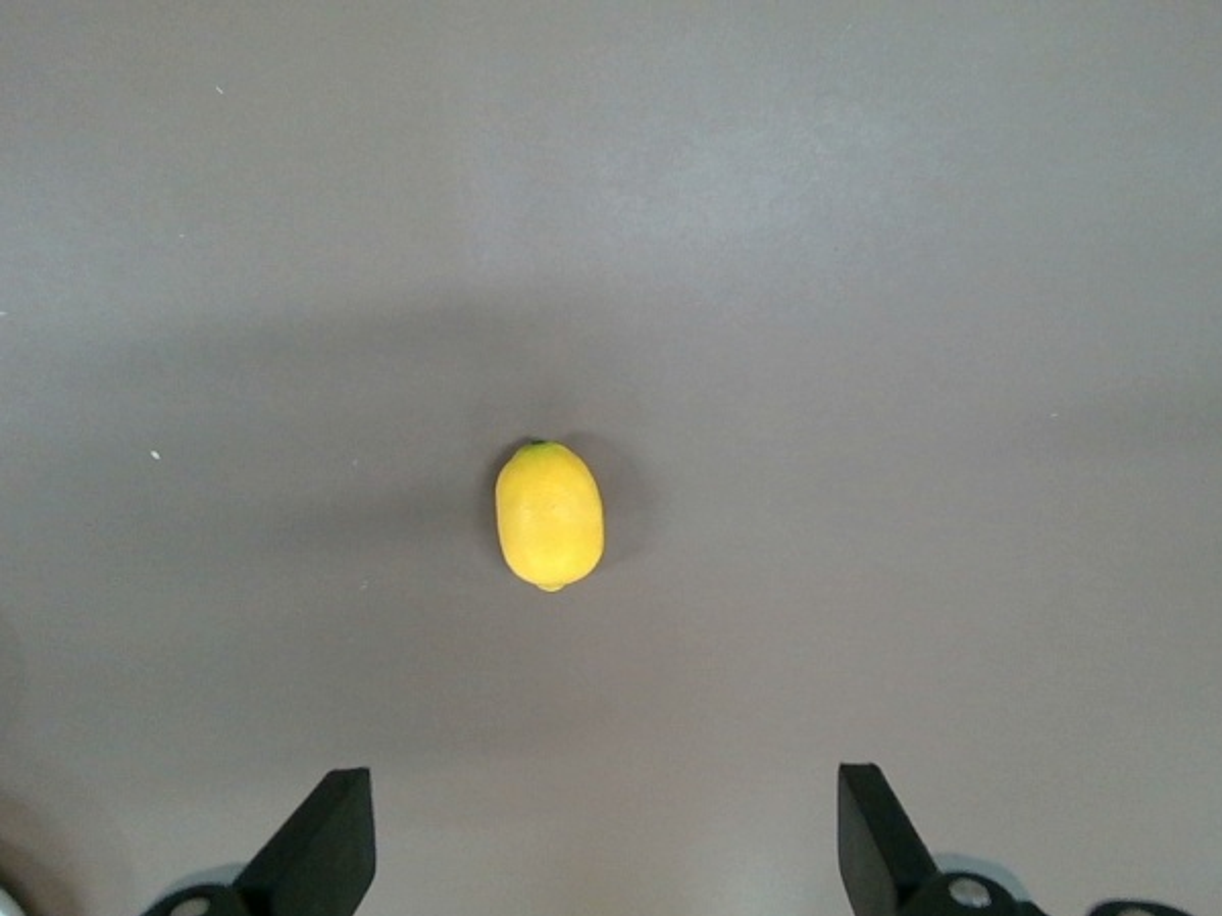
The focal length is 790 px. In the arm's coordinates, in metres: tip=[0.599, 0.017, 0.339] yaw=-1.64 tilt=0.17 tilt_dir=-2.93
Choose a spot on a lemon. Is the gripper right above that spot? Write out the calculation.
Lemon: at (545, 490)
Where the gripper would land: (608, 434)
Error right in the image ~ -0.036 m
Error up in the image ~ -0.020 m
Image right, in the arm's axes = (cos(yaw), sin(yaw)) = (cos(-1.64), sin(-1.64)) = (-0.069, -0.998)
Image up, in the arm's axes = (-sin(yaw), cos(yaw)) = (0.998, -0.069)
Move = error right * image right + error up * image up = -0.036 * (-0.069, -0.998) + (-0.020) * (0.998, -0.069) = (-0.017, 0.037) m
New position = tip + move = (0.599, 0.017) + (-0.017, 0.037) = (0.582, 0.054) m
Length of the move = sqrt((-0.017)**2 + 0.037**2) = 0.041 m
Lined up (within 0.02 m)? 0.041 >= 0.02, so no
